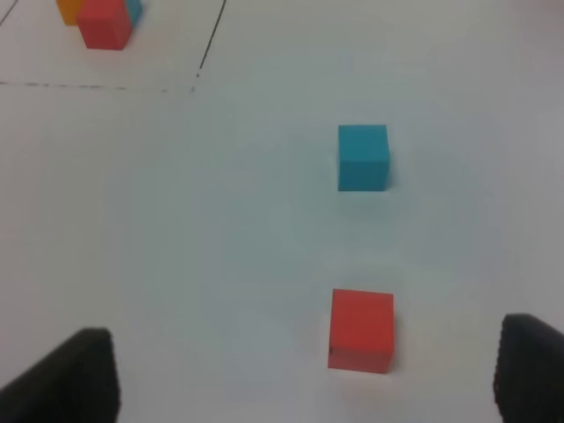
Query: Which is closer: the point at (195,304), the point at (268,129)?
Result: the point at (195,304)
Query: How far back from the lens is the point at (173,184)?
Result: approximately 449 mm
Query: Please report the distance between the lens and the point at (384,43).
Result: approximately 576 mm
